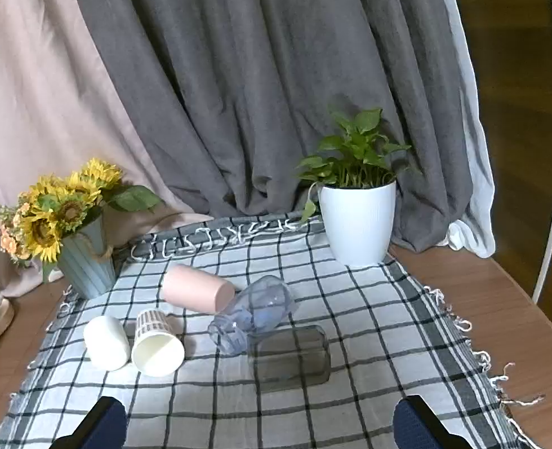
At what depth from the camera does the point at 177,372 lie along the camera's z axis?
0.433 meters

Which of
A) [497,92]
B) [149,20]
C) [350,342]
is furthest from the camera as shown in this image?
[149,20]

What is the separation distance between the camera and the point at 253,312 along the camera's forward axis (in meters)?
0.463

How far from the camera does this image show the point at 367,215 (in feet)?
1.831

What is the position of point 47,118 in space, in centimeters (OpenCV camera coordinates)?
(-48.9, -26.5, 62.4)

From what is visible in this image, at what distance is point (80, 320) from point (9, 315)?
255 millimetres

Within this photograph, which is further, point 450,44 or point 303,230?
point 303,230

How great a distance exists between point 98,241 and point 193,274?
243 mm

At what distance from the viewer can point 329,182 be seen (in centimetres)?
57.1

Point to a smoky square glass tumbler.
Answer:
(292, 359)

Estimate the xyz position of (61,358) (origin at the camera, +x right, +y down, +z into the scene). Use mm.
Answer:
(-373, 214, 484)

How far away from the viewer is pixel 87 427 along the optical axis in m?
0.074

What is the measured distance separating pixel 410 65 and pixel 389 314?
0.405 metres

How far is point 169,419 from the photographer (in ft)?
1.179

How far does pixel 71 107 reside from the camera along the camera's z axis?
611mm

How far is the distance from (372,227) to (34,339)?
2.262 ft

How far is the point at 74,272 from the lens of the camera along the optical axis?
0.612m
